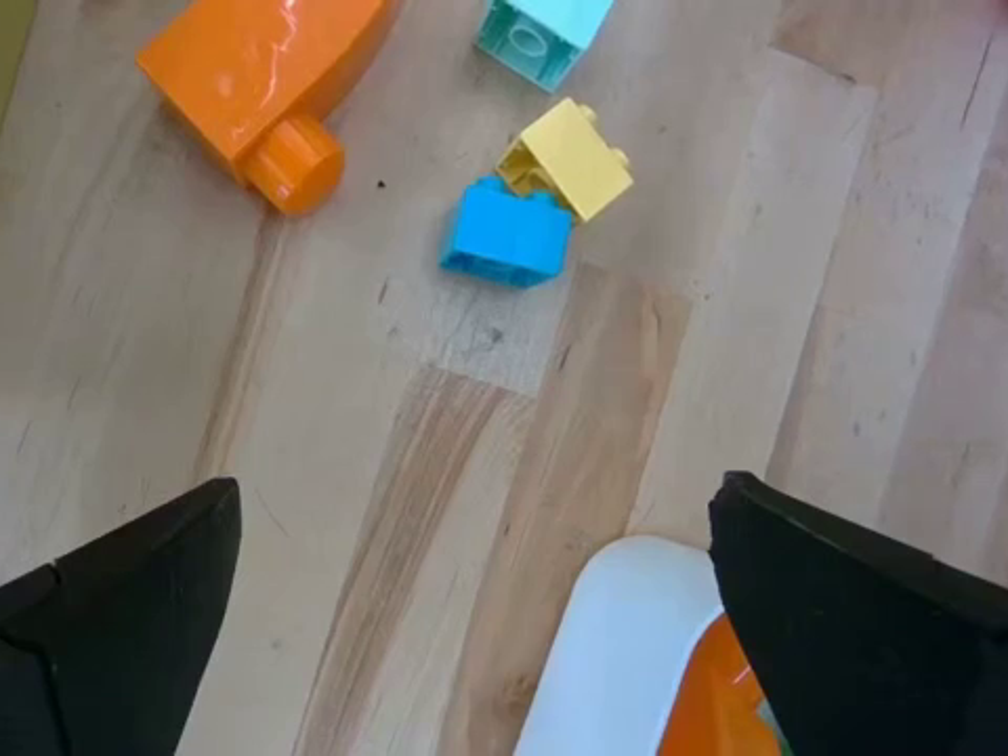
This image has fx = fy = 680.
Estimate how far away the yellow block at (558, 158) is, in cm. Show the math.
Actual size ≈ 3.1 cm
Endpoints: (529, 126), (602, 208)
Size in pixels = √((602 - 529)² + (208 - 126)²) = 110 px
Depth = focal length × actual size / size in pixels = 680 × 3.1 / 110 = 19.2 cm
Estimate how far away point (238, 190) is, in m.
0.215
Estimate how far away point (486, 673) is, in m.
0.227
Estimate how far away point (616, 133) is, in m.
0.227
